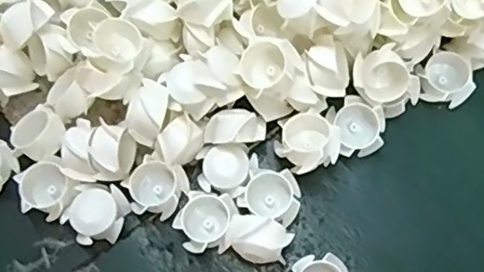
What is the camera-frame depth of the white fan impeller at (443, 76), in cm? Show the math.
Opposite edges: (449, 51), (449, 108)
Real span across the line of sight: about 3.2 cm
Span in the image = 108 - 51 = 57 px
Focal length: about 570 px
Depth = focal length * real span / span in the image = 570 * 3.2 / 57 = 32.0 cm
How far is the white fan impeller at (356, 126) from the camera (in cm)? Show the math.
Opposite edges: (357, 96), (357, 156)
Real span across the line of sight: about 3.3 cm
Span in the image = 156 - 96 = 60 px
Depth = focal length * real span / span in the image = 570 * 3.3 / 60 = 31.4 cm
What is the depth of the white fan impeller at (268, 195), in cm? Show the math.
Opposite edges: (241, 188), (298, 212)
Real span across the line of sight: about 3.4 cm
Span in the image = sqrt((298 - 241)^2 + (212 - 188)^2) = 62 px
Depth = focal length * real span / span in the image = 570 * 3.4 / 62 = 31.3 cm
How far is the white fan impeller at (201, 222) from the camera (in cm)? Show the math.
Opposite edges: (225, 194), (191, 252)
Real span across the line of sight: about 3.5 cm
Span in the image = sqrt((225 - 191)^2 + (252 - 194)^2) = 67 px
Depth = focal length * real span / span in the image = 570 * 3.5 / 67 = 29.8 cm
